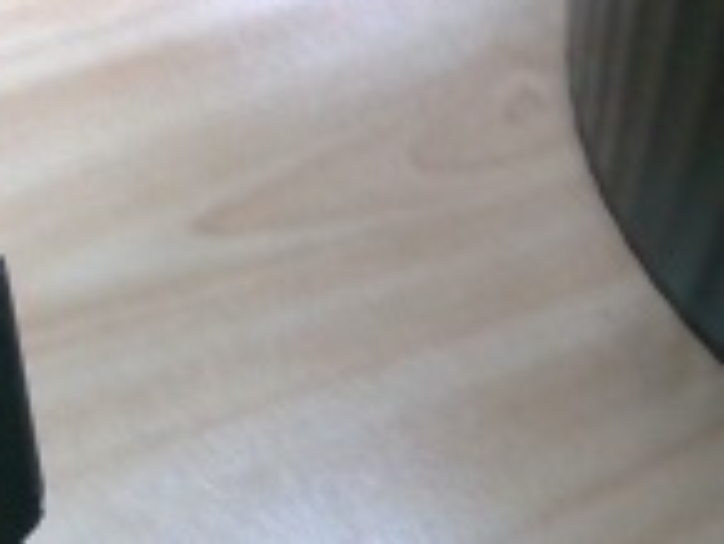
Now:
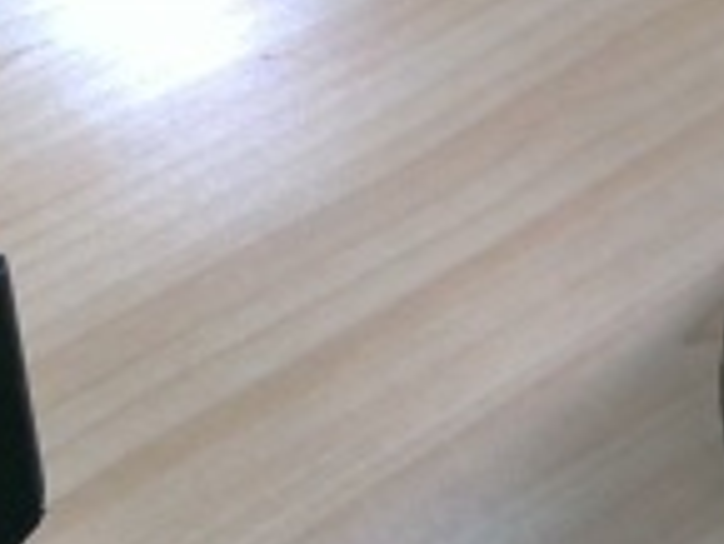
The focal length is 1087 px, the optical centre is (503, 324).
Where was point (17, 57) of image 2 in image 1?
out of view
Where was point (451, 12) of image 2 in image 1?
out of view
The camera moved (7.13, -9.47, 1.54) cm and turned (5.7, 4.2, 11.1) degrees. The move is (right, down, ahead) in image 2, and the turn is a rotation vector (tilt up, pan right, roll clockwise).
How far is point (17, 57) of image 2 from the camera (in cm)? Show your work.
Same point in image 1: out of view, so can't triangulate
Depth by eye ≈ 28.6 cm
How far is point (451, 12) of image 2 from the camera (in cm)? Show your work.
Same point in image 1: out of view, so can't triangulate
Depth by eye ≈ 29.9 cm
